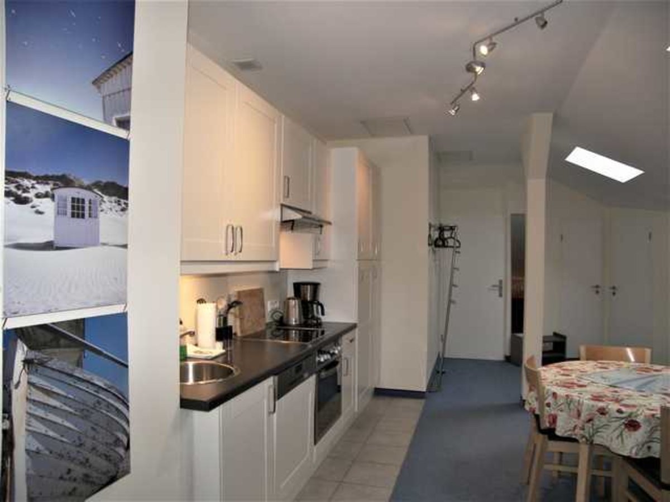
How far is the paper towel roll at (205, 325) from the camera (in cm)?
267.9
